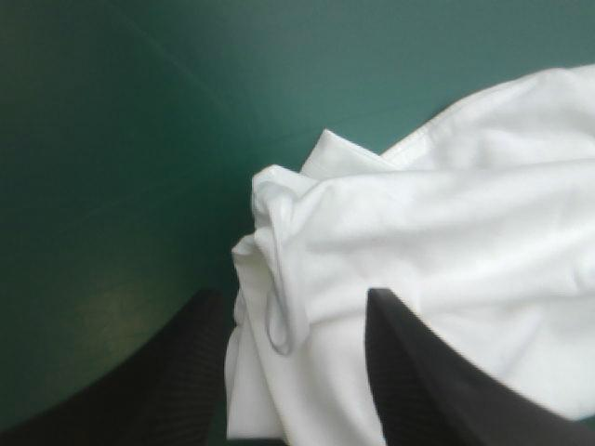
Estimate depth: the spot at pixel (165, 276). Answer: around 210 mm
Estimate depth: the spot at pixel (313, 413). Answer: around 187 mm
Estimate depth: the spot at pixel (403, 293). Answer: around 188 mm
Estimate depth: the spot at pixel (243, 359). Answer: around 195 mm
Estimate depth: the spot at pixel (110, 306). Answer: around 209 mm
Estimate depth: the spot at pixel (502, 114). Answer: around 199 mm
